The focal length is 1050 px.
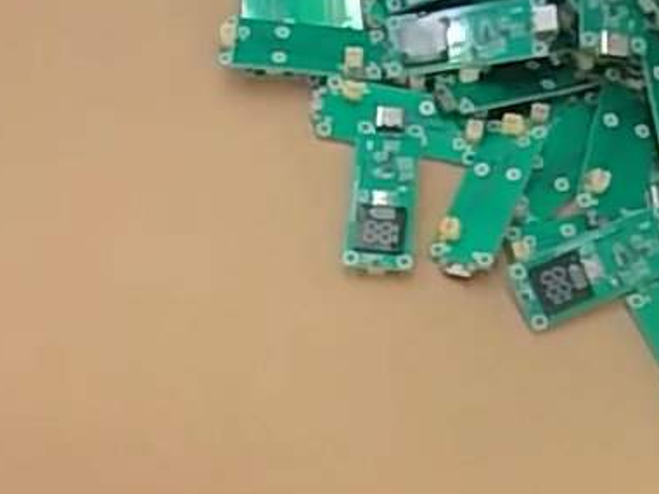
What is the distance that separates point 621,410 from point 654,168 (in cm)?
7.0

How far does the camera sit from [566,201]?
294 mm

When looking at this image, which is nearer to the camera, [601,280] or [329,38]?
[601,280]

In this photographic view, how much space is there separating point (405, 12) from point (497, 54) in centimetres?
3.1

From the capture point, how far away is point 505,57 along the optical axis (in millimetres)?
303

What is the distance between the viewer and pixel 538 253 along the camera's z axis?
0.929ft

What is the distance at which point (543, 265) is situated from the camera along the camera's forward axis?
0.279m

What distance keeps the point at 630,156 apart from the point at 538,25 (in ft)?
0.148

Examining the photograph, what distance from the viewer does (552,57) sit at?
1.012 ft

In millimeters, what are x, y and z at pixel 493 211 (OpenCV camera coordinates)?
(46, -10, 290)

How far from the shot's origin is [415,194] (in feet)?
0.971

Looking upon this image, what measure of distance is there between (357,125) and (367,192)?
2.3 centimetres

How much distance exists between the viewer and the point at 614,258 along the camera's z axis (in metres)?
0.280

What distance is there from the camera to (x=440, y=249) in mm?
289

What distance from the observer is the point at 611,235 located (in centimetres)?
28.1

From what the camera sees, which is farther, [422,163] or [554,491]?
[422,163]

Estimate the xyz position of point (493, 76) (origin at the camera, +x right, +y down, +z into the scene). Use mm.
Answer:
(48, -50, 306)

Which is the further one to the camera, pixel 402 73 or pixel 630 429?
pixel 402 73

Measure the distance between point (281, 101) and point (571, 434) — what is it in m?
0.130

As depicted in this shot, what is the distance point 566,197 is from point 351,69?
0.074m

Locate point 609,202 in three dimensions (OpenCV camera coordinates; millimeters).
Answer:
(78, -12, 288)
